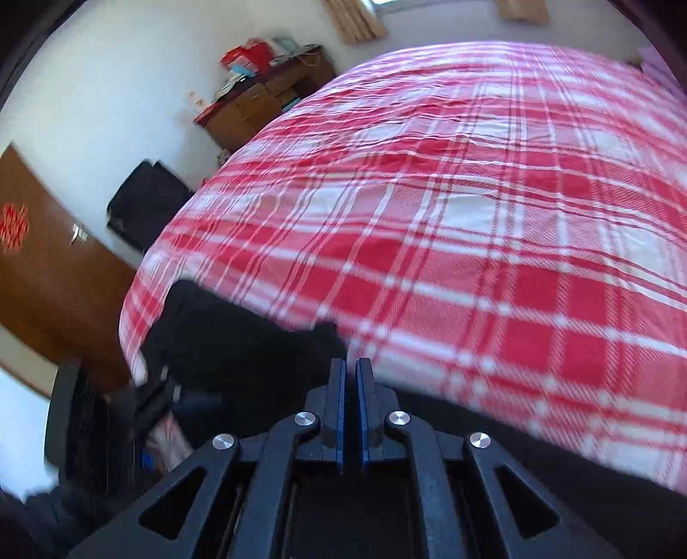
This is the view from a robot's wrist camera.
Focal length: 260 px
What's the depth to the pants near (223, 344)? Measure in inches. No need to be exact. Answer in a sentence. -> The estimated depth of the pants near (223, 344) from the camera is 8 in.
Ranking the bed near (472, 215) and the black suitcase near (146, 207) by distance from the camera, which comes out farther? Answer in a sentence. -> Of the bed near (472, 215) and the black suitcase near (146, 207), the one sitting further away is the black suitcase.
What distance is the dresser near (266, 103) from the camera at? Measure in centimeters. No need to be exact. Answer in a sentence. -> In this image, the depth of the dresser near (266, 103) is roughly 144 cm.
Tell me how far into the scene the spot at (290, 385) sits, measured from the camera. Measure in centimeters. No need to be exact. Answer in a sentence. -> The estimated depth of the spot at (290, 385) from the camera is 16 cm.
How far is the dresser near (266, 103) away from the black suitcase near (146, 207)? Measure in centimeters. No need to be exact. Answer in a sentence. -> The direct distance between the dresser near (266, 103) and the black suitcase near (146, 207) works out to 112 cm.
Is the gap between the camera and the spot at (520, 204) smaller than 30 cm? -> Yes
